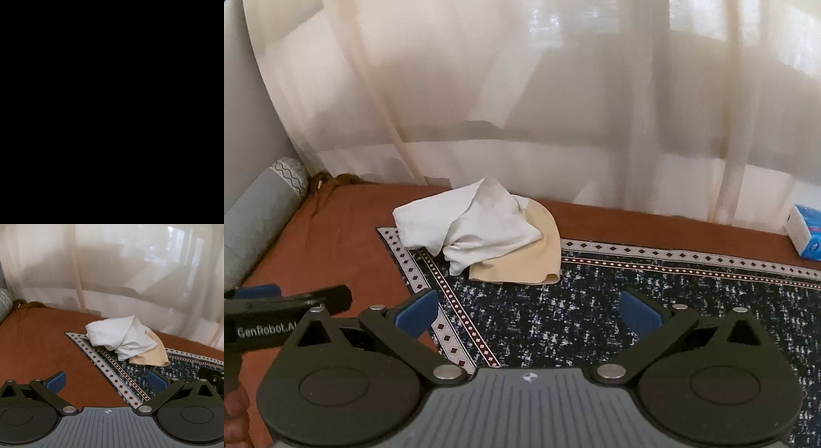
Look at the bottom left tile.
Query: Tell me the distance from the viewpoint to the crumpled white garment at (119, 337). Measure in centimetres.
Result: 37.8 cm
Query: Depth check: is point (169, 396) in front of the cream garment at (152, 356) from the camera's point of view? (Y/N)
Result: Y
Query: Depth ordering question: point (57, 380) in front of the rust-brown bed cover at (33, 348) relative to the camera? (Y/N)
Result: Y
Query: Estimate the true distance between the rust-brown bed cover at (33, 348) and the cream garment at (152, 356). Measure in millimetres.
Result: 398 mm
